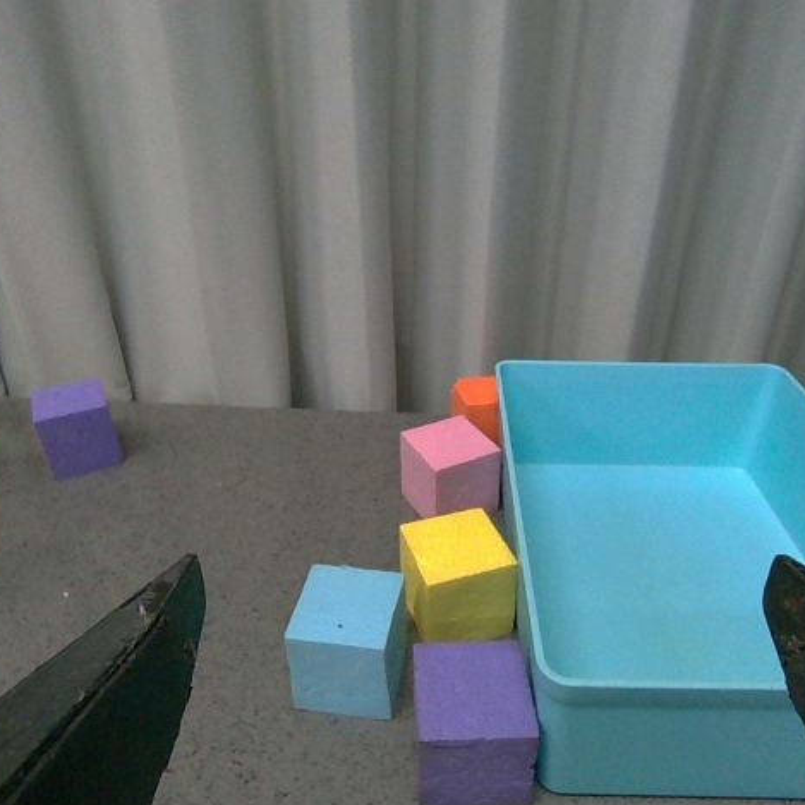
> Must the jaws be moved left so they line up with the block located at x=347, y=627? (yes/no)
yes
> Q: how far are the fingertips from the yellow cube? Answer in a sentence.
It's 33.0 cm.
> Determine if the end effector, advanced 30 cm along its pointing direction, would still be short of the block located at x=347, y=627. (yes/no)
no
